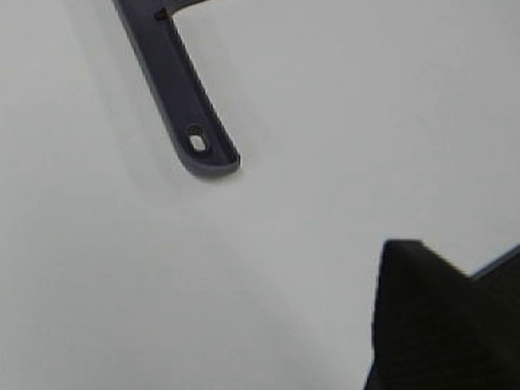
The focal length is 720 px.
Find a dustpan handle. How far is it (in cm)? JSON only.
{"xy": [190, 102], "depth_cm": 42.5}
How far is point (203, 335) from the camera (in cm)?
35.5
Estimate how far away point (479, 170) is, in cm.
39.5
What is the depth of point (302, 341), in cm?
34.7
